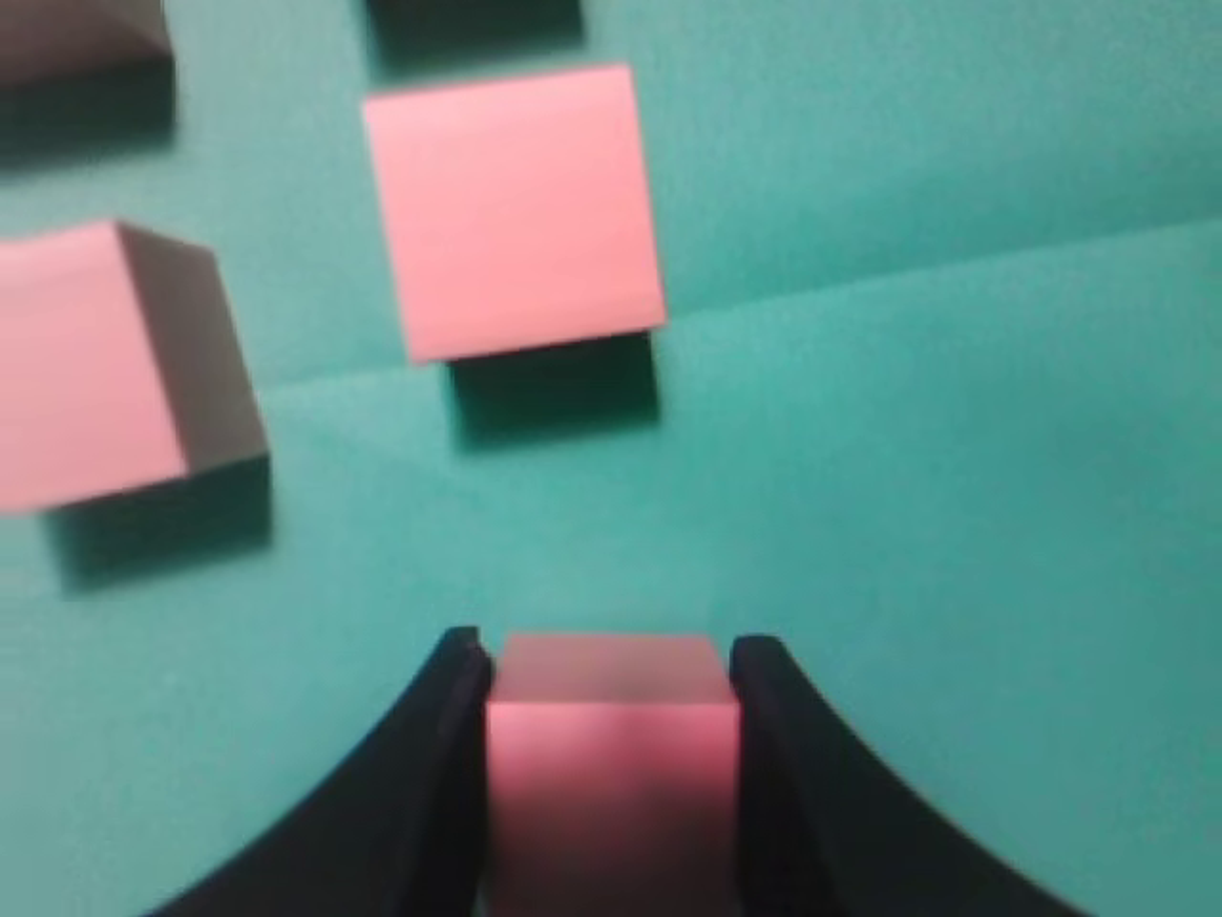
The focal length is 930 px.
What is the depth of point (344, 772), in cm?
8.4
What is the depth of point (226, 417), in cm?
12.3
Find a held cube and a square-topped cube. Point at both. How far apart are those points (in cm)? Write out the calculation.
Held cube: at (608, 755), depth ≈ 10.7 cm
Square-topped cube: at (512, 209), depth ≈ 10.5 cm
Gap in the image plane ≈ 6.3 cm
Depth gap = 10.7 − 10.5 = 0.2 cm
Straight-line distance = √(gap in the image plane² + depth gap²) = √(6.3² + 0.2²) = 6.3 cm
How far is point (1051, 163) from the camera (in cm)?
13.6
